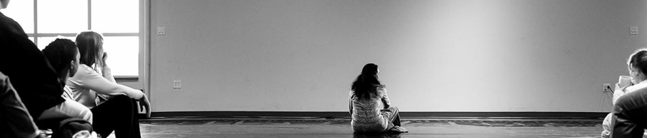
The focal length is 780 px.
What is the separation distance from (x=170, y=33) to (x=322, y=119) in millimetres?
2166

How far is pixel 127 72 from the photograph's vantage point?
9369 millimetres

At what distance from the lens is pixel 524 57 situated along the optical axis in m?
9.08

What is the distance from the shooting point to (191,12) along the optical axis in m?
9.23

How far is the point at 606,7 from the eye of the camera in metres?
8.95

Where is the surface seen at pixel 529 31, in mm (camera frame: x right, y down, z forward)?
(2415, -443, 9036)

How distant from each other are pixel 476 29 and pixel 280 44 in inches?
91.6

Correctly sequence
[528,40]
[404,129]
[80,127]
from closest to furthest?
1. [80,127]
2. [404,129]
3. [528,40]

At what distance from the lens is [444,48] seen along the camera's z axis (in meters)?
9.11

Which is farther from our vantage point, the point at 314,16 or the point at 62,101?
the point at 314,16

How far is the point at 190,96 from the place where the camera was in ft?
30.6

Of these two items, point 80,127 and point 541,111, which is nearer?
point 80,127

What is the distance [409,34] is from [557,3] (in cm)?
175

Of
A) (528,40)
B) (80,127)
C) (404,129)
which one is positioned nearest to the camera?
(80,127)

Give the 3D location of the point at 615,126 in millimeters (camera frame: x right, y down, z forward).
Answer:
(938, 183, 2466)

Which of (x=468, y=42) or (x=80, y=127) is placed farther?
(x=468, y=42)

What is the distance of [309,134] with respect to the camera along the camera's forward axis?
641cm

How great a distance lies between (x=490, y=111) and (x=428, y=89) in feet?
2.54

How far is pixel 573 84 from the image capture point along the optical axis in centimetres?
907

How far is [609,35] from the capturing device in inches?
354

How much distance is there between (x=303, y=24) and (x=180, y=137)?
3.37 meters

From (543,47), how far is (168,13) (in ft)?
14.6

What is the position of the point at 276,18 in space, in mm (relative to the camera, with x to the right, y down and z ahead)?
(-553, -594, 9207)
